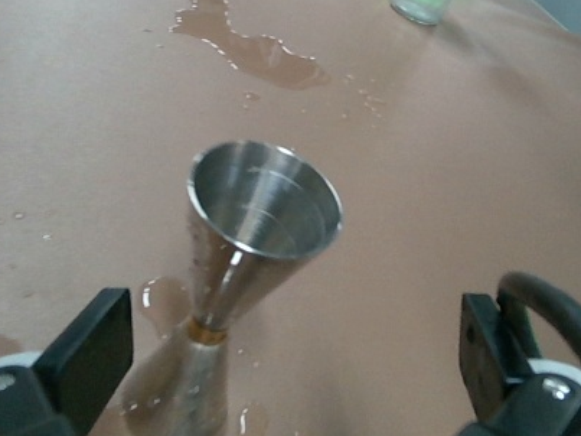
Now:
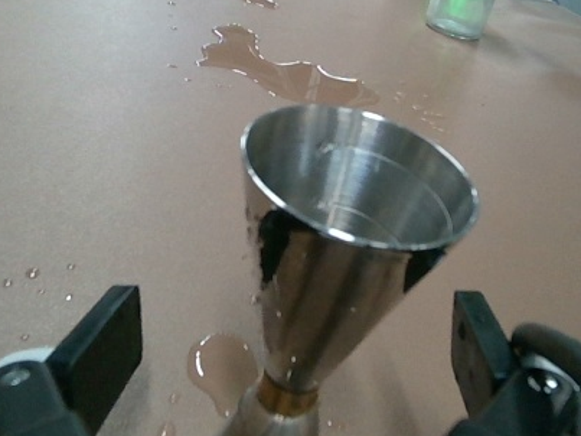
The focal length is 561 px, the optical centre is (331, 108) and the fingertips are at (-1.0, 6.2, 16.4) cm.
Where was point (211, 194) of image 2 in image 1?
[169, 158]
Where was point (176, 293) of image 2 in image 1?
[134, 242]
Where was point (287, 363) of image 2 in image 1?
[208, 313]
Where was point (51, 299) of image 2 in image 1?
[33, 237]
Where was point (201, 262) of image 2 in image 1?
[156, 217]
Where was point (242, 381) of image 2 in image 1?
[178, 314]
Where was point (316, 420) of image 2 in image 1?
[225, 349]
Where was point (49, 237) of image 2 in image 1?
[32, 185]
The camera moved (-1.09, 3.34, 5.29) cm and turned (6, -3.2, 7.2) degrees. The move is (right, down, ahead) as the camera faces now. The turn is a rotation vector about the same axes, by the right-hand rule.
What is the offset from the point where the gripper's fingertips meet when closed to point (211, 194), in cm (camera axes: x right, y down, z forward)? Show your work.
Match in image 1: (169, 158)
Lens distortion: small
With the camera's turn undone = (169, 158) rotated by (-6, 3.2, -7.2) degrees = (211, 235)
Disparity in y = 235 - 194 = 41 px
Pixels from centre = 235 - 108 = 127 px
Depth = (focal length × move down - pixels from centre × move ahead) / disparity = (561 × 3.34 - 127 × 5.29) / 41 = (1873.74 - 671.83) / 41 = 1201.91 / 41 = 29.3 cm
Right of the camera = (x - centre x) × depth / focal length = (211 - 331) × 29.3 / 561 = -6.3 cm
Down from the camera = (y - centre y) × depth / focal length = (194 - 108) × 29.3 / 561 = 4.5 cm
Offset = (right, down, depth) - fingertips = (-6.3, 4.5, 29.3) - (-1.0, 6.2, 16.4) = (-5.3, -1.7, 12.9) cm
Would closing now pinch that exact spot? no
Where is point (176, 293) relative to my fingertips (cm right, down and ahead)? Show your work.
Match in image 1: (134, 242)
Lens distortion: small
With the camera's turn undone = (134, 242) rotated by (-6, 3.2, -7.2) degrees = (185, 325)
Disparity in y = 325 - 293 = 32 px
Pixels from centre = 325 - 108 = 217 px
Depth = (focal length × move down - pixels from centre × move ahead) / disparity = (561 × 3.34 - 217 × 5.29) / 32 = (1873.74 - 1147.93) / 32 = 725.81 / 32 = 22.7 cm
Right of the camera = (x - centre x) × depth / focal length = (176 - 331) × 22.7 / 561 = -6.3 cm
Down from the camera = (y - centre y) × depth / focal length = (293 - 108) × 22.7 / 561 = 7.5 cm
Offset = (right, down, depth) - fingertips = (-6.3, 7.5, 22.7) - (-1.0, 6.2, 16.4) = (-5.3, 1.3, 6.3) cm
Would closing now pinch that exact spot? no
